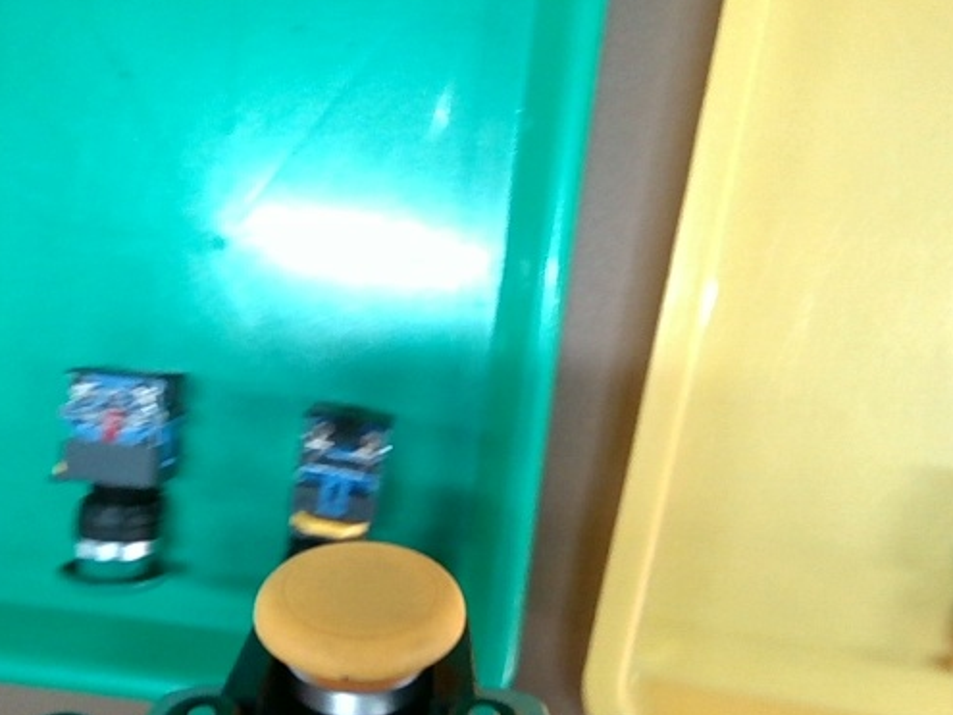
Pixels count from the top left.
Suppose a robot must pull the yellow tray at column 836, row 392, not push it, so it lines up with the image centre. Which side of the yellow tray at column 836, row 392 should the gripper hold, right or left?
Left
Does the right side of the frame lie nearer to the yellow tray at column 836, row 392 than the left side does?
Yes
